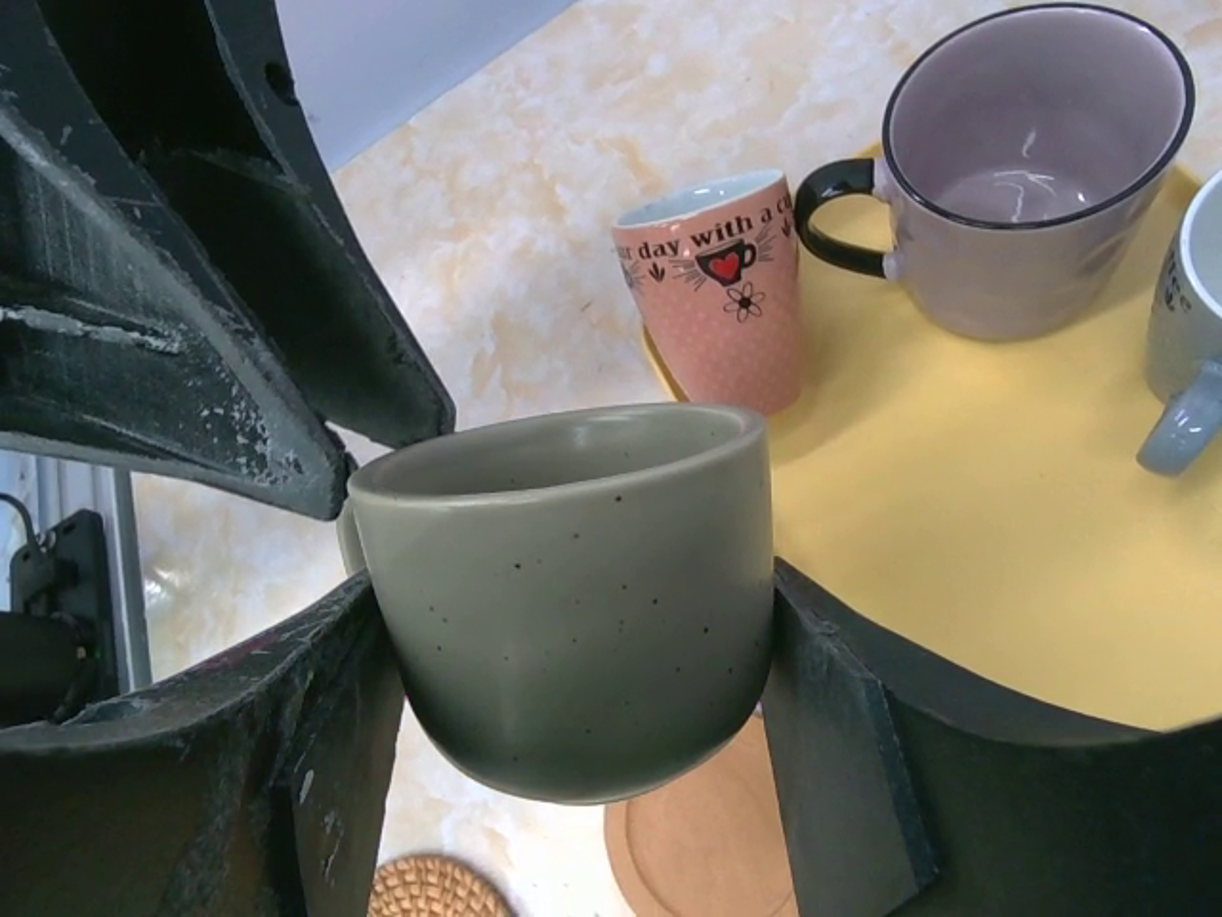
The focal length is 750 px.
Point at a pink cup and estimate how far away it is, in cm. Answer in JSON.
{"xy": [707, 249], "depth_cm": 26.1}
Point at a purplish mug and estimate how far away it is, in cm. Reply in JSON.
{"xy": [1033, 132], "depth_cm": 28.5}
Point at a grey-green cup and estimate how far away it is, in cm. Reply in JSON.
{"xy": [569, 564], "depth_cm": 9.1}
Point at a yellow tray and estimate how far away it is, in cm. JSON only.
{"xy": [961, 488], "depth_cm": 29.4}
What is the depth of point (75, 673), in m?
0.42
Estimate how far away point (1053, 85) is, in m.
0.26
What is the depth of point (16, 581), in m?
0.46
